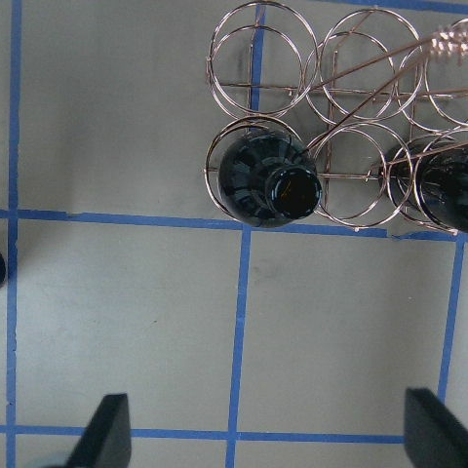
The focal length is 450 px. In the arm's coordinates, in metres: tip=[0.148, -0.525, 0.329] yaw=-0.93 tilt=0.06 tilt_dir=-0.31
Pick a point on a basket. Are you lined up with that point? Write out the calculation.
Basket: pixel (355, 97)
Going straight down, the gripper lands at: (229, 270)
Error right in the picture ≈ 0.135 m
Error up in the picture ≈ 0.180 m
Picture right, in the arm's axes = (cos(yaw), sin(yaw)) = (cos(-0.93), sin(-0.93)) = (0.598, -0.802)
Picture up, in the arm's axes = (-sin(yaw), cos(yaw)) = (0.802, 0.598)
Move = error right · picture right + error up · picture up = 0.135 · (0.598, -0.802) + 0.180 · (0.802, 0.598) = (0.225, -0.001) m
Target = tip + move = (0.148, -0.525) + (0.225, -0.001) = (0.373, -0.526) m
Distance to move = √(0.225² + (-0.001)²) = 0.225 m
Lined up (within 0.02 m)? 0.225 ≥ 0.02, so no
